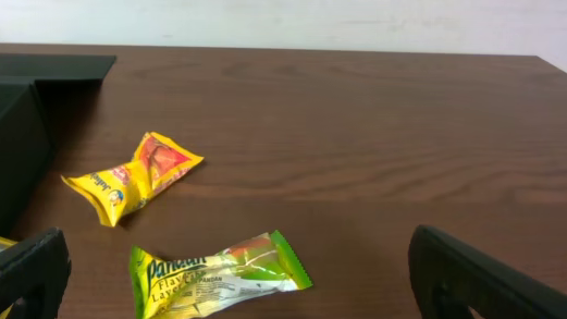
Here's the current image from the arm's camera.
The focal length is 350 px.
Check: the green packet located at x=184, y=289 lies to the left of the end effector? yes
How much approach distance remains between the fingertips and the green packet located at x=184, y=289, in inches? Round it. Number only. 4
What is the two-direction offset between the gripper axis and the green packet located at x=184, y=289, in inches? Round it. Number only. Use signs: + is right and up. [-1, -5]
